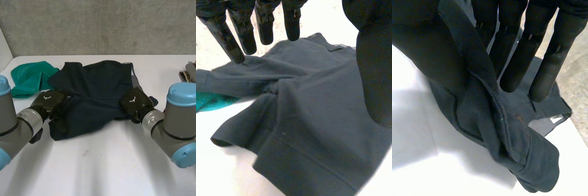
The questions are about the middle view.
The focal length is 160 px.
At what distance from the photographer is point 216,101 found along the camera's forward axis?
1.073 feet

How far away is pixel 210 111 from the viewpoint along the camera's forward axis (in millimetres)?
312

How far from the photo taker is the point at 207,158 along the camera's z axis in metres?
0.231

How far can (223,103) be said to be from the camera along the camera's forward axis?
326 millimetres

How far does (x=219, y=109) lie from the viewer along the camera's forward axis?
0.314m

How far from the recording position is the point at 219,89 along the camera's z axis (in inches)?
12.68

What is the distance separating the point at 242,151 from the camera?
238 millimetres
